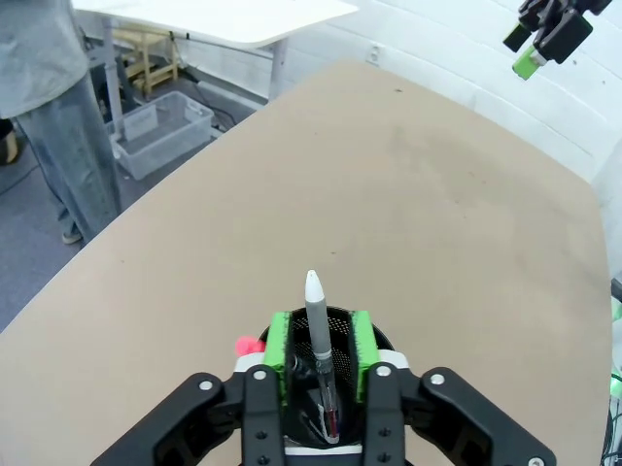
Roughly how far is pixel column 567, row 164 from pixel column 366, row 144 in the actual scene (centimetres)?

134.8 centimetres

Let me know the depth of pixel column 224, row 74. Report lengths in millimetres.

2004 millimetres

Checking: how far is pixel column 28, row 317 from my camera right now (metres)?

0.241 metres

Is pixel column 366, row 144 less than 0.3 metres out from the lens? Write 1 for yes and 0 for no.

0

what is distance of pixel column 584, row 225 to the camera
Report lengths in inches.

17.7 inches

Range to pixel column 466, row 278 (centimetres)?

34.6 centimetres

